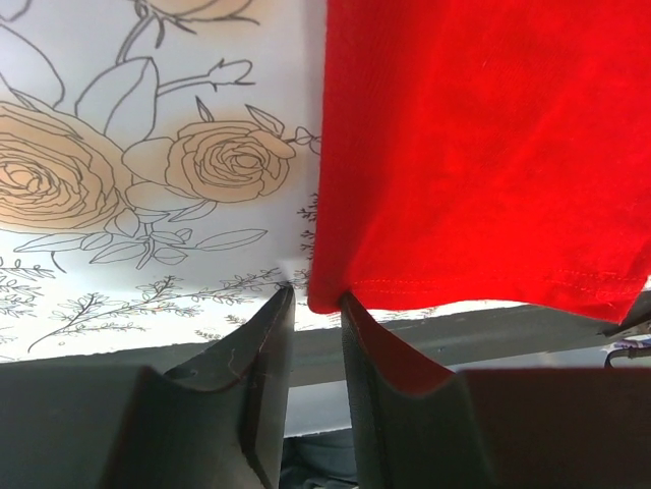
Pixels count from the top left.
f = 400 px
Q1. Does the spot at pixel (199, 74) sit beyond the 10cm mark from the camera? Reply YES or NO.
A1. NO

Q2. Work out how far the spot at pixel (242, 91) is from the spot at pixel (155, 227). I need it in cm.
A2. 4.7cm

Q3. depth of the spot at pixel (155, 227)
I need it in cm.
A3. 10.2cm

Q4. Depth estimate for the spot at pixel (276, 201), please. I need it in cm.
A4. 10.0cm

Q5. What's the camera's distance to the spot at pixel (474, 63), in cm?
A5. 7.3cm

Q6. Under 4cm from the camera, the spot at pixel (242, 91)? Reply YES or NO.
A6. NO

